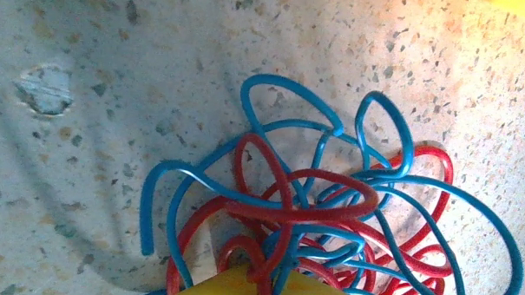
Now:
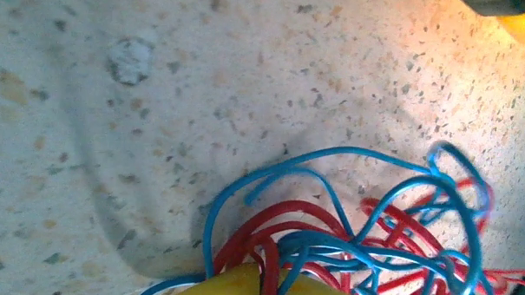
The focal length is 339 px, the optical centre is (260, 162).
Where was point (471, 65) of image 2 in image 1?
[472, 33]
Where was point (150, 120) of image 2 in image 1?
[85, 146]
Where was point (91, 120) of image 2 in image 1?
[19, 155]
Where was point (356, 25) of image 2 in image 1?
[312, 11]
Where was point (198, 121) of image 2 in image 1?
[139, 140]
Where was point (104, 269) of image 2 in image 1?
[67, 294]
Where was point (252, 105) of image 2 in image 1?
[200, 115]
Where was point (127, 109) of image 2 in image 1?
[57, 139]
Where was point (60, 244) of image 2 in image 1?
[13, 276]
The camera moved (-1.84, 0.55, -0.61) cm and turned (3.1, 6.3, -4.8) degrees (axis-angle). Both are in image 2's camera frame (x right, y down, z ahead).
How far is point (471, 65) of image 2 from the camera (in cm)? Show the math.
In image 1: (472, 33)
Lens distortion: small
Corrected for the turn = (472, 33) rotated by (-3.1, -6.3, 4.8) degrees = (429, 76)
Shift in x = 429 - 471 = -42 px
Pixels from centre = 429 - 260 = 169 px
Depth = (focal length · move right - pixels from centre · move ahead) / shift = (339 · (-1.84) - 169 · (-0.61)) / (-42) = (-623.76 - (-103.09)) / (-42) = -520.67 / (-42) = 12.4 cm
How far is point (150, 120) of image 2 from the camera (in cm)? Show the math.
In image 1: (85, 146)
Lens distortion: small
Corrected for the turn = (85, 146) rotated by (-3.1, -6.3, 4.8) degrees = (37, 147)
Shift in x = 37 - 150 = -113 px
Pixels from centre = 37 - 260 = -223 px
Depth = (focal length · move right - pixels from centre · move ahead) / shift = (339 · (-1.84) - (-223) · (-0.61)) / (-113) = (-623.76 - 136.03) / (-113) = -759.79 / (-113) = 6.7 cm
